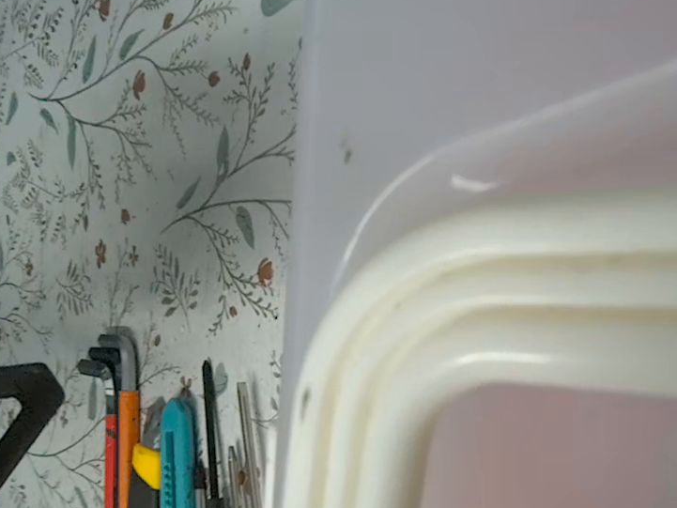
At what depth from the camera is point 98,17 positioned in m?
0.44

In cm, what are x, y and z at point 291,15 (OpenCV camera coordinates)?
(-2.2, -9.8, 29.9)

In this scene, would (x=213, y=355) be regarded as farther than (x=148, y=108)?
No

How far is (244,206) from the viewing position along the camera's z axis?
1.031 feet

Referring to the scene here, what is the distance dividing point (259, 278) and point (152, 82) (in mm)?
150

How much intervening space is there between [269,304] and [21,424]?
0.385 feet

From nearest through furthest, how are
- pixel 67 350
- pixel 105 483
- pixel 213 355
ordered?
pixel 213 355 < pixel 105 483 < pixel 67 350

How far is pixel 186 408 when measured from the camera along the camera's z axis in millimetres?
328

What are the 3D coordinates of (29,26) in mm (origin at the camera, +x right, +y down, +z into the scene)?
(-248, -166, 529)

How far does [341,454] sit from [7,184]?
0.56m

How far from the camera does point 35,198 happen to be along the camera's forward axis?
0.51 meters

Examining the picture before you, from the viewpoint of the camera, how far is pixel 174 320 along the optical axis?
13.98 inches

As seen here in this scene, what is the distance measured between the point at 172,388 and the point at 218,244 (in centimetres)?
8.5

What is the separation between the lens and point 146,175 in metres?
0.39

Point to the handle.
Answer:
(535,299)

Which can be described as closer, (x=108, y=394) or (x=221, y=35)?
(x=221, y=35)

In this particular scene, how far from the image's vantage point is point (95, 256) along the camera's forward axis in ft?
1.41

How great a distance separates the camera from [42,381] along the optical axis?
8.47 inches
